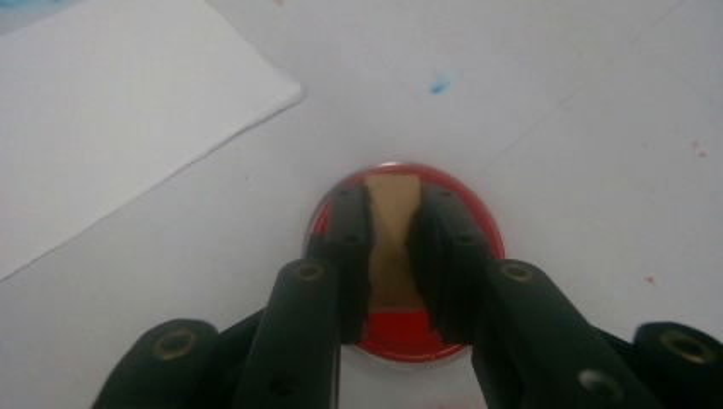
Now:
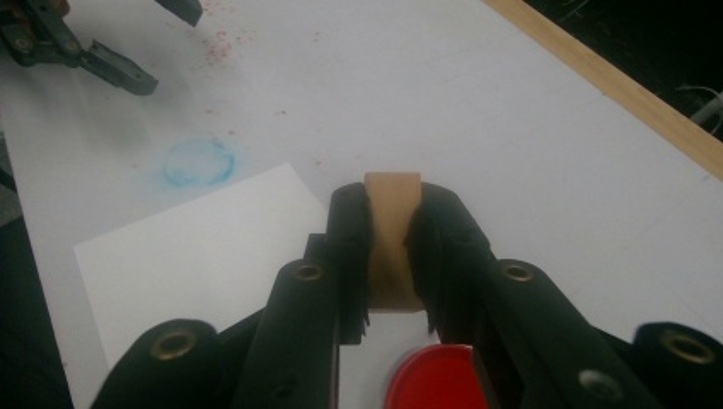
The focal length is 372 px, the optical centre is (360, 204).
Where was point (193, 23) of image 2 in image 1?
out of view
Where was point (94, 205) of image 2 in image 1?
out of view
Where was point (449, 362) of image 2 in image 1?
hidden
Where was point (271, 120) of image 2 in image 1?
out of view
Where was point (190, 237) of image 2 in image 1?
[33, 73]
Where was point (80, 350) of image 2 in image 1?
out of view
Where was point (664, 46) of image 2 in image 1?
out of view
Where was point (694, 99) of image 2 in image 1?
out of view
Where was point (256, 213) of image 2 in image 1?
[128, 35]
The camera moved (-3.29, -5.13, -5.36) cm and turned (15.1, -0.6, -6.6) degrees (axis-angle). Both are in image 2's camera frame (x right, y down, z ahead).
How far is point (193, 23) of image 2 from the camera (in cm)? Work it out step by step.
Same point in image 1: out of view, so can't triangulate
Depth by eye ≈ 28.5 cm
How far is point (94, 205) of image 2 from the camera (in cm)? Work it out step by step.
Same point in image 1: out of view, so can't triangulate
Depth by eye ≈ 23.7 cm
